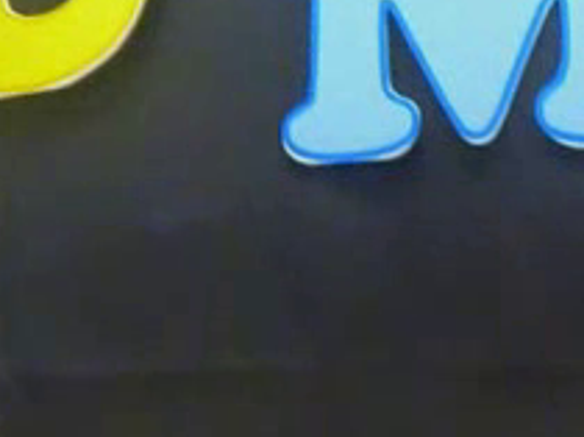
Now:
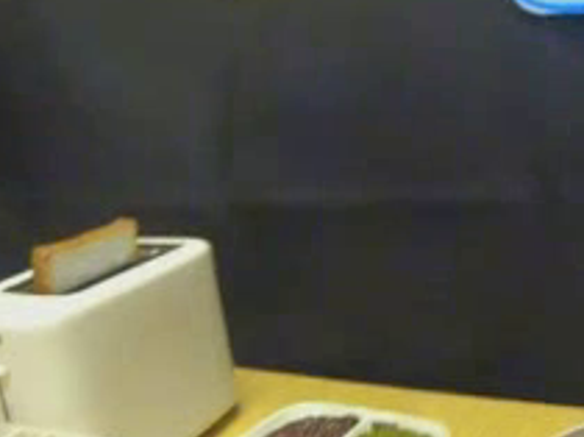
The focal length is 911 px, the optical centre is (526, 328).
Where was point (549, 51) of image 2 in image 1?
[320, 203]
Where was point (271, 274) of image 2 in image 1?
out of view
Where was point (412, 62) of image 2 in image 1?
[181, 215]
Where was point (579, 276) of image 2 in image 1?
out of view
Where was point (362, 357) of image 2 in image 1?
out of view
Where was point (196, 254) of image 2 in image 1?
out of view
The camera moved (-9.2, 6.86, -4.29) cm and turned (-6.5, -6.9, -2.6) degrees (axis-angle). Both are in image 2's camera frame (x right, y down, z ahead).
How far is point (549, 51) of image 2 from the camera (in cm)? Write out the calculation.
Match in image 1: (320, 203)
Lens distortion: too large to triangulate
Depth by eye ≈ 72.9 cm
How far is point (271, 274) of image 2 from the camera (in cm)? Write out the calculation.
Match in image 1: out of view, so can't triangulate
Depth by eye ≈ 85.9 cm
